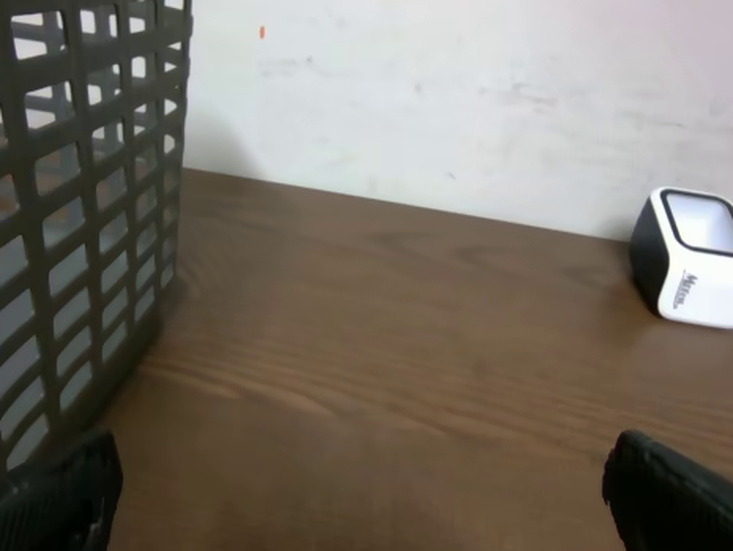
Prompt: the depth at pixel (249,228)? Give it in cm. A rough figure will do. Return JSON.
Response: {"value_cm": 52}

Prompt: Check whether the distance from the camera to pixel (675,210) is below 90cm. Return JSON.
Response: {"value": true}

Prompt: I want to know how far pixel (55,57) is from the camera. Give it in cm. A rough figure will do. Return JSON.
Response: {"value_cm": 17}

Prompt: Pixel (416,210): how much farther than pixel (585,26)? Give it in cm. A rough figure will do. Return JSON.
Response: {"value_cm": 10}

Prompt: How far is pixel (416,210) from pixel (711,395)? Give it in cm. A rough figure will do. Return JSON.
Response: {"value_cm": 34}

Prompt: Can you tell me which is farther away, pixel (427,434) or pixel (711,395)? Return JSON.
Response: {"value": "pixel (711,395)"}

